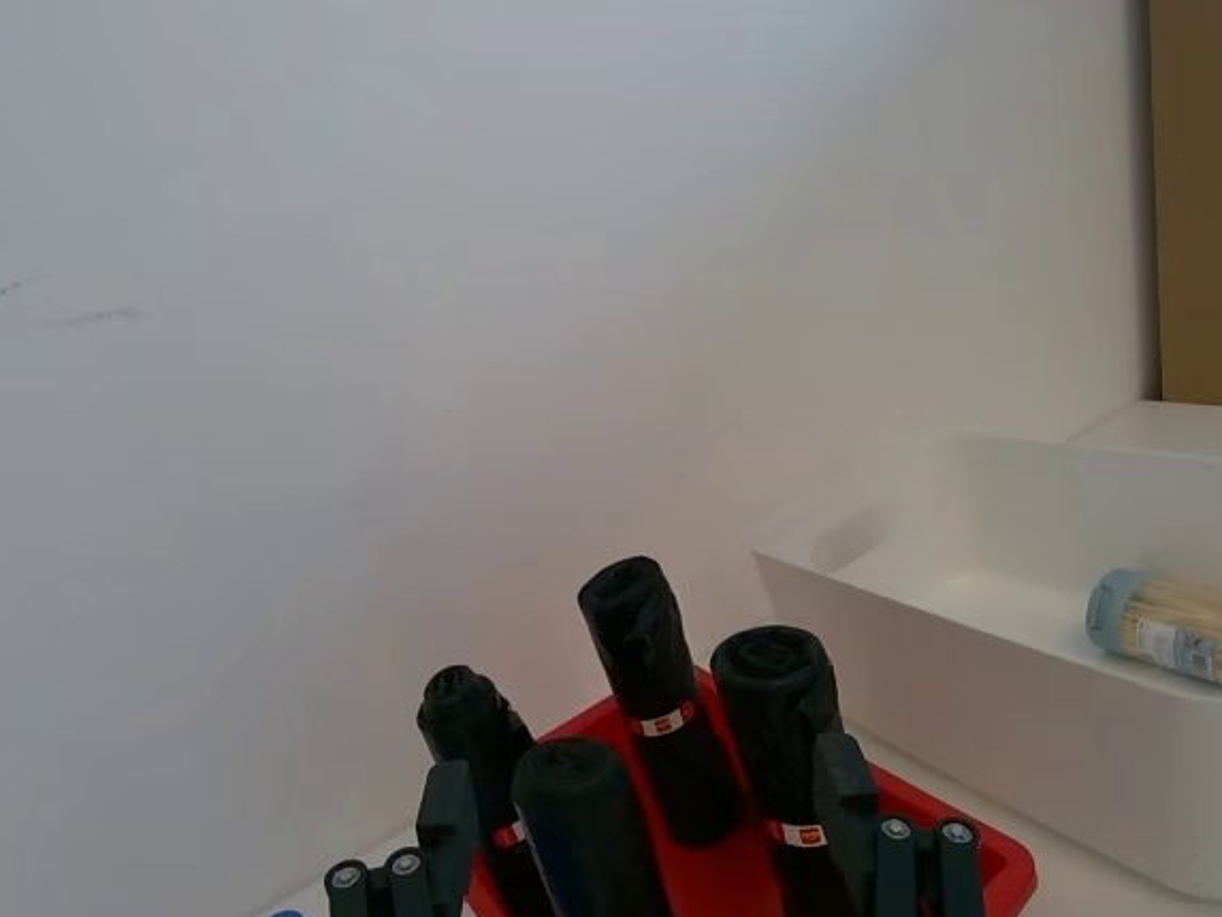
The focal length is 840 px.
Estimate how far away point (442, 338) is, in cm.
49.6
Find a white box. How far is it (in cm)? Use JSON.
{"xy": [945, 677], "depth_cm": 40.5}
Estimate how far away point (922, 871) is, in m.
0.15
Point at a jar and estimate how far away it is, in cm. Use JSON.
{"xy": [1186, 632], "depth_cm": 44.4}
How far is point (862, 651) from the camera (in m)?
0.46
